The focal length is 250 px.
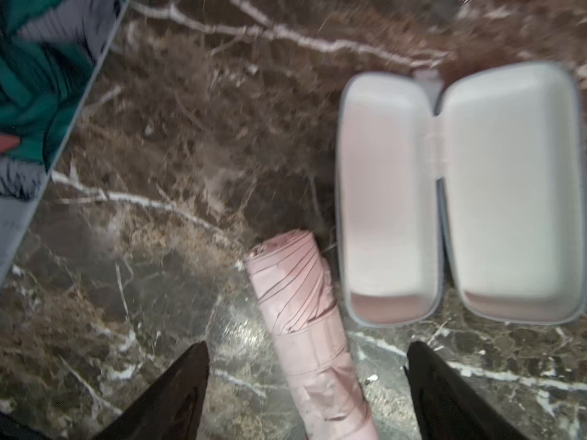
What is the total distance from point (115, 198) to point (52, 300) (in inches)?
3.94

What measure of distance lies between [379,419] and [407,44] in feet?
0.992

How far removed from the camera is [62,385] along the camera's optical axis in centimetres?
22.5

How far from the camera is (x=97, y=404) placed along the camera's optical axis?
0.223m

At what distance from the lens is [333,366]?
165 mm

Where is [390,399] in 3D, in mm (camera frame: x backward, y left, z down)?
(-205, -81, 140)

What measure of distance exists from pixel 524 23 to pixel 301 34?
0.650ft

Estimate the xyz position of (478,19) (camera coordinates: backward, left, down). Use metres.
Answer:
(-0.208, -0.165, -0.167)

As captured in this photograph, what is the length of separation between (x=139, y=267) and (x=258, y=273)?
4.79 inches

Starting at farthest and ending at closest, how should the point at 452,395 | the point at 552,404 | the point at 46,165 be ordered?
the point at 46,165 > the point at 552,404 > the point at 452,395

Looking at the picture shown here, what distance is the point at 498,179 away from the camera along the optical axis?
0.201 metres

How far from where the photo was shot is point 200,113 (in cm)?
22.1

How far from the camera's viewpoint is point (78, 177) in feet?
0.750

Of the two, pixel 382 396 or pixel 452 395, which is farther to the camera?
pixel 382 396

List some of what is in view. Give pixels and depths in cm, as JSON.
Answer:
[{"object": "pink umbrella", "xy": [300, 315], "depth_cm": 16.8}, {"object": "pink sleeve", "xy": [313, 337], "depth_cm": 16.7}]

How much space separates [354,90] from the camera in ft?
0.600

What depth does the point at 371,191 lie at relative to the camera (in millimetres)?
210

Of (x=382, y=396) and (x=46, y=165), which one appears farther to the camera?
(x=46, y=165)
